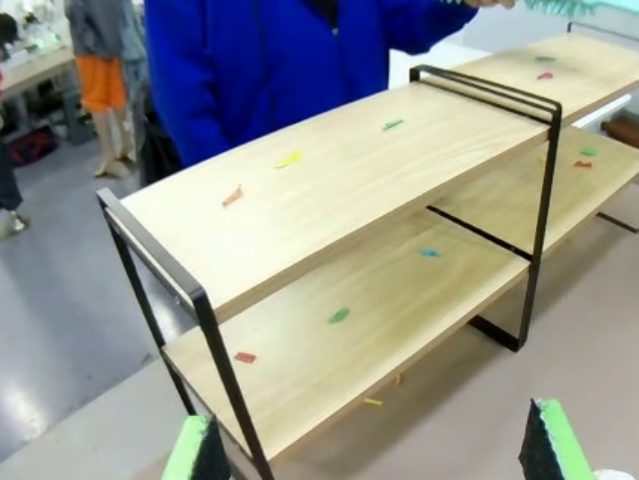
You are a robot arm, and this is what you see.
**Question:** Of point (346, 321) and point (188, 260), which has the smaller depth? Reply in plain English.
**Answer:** Point (188, 260) is the nearer one.

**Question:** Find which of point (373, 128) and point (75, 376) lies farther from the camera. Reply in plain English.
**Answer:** Point (75, 376) is further.

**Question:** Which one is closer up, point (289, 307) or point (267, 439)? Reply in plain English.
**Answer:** point (267, 439)

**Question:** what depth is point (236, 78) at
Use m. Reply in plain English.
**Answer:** Estimated at 0.788 m.

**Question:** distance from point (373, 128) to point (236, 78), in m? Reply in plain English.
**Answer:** Somewhere around 0.336 m.

